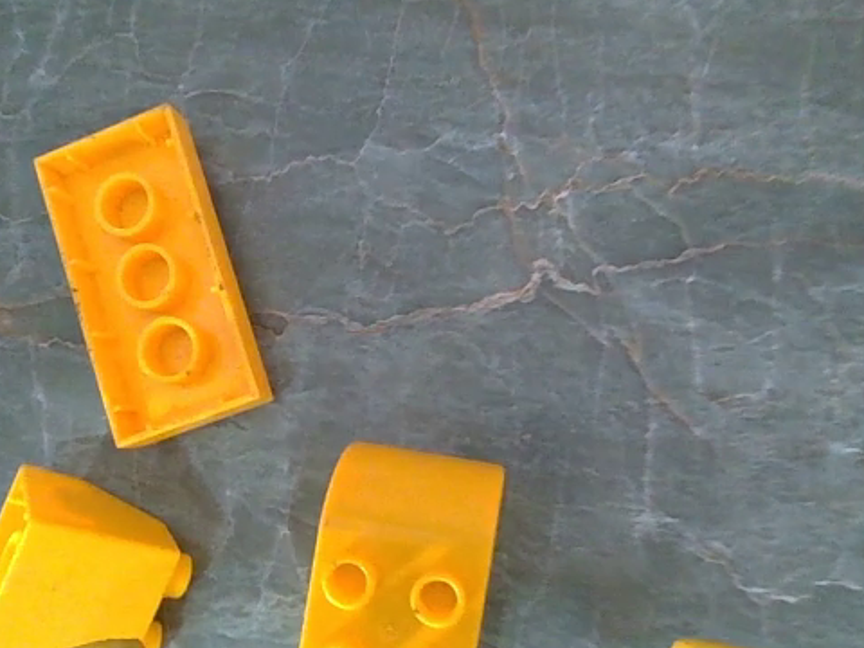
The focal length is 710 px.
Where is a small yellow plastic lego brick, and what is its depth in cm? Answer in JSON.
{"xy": [171, 344], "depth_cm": 14.6}
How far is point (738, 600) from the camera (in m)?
0.14
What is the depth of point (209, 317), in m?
0.14
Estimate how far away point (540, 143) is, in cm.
14.5
